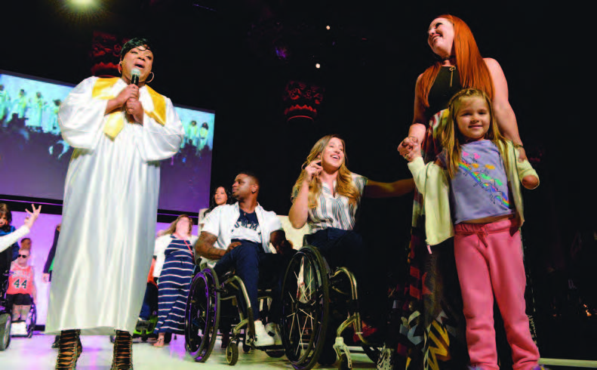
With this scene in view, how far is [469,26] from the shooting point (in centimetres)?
290

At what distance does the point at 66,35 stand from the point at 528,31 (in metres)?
5.86

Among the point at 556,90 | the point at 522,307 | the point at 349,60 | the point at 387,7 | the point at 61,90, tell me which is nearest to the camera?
the point at 522,307

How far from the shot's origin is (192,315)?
127 inches

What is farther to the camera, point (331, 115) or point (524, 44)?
point (331, 115)

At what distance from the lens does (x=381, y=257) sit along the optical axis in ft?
7.74

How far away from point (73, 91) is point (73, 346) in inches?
42.7

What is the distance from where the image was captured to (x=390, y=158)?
286cm

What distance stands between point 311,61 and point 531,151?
108 inches

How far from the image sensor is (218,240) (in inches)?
127

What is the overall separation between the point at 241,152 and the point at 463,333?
563 centimetres

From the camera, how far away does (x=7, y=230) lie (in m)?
3.64

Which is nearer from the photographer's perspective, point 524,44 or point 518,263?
point 518,263

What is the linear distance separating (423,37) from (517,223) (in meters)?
2.40

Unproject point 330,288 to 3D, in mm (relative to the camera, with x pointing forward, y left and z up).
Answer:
(2250, -157, -510)

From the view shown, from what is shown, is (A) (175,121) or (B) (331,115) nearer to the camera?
(A) (175,121)

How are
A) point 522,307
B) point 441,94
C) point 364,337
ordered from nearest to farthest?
point 522,307 → point 441,94 → point 364,337

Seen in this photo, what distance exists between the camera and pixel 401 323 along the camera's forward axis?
158 cm

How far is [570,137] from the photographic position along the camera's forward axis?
8.60ft

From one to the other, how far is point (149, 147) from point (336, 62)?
3.16 m

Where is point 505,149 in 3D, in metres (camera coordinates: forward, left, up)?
(1.45, -0.66, 0.11)

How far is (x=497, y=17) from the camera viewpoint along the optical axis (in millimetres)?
2820

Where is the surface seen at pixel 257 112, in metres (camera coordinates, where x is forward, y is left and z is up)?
(6.78, 0.61, 1.08)
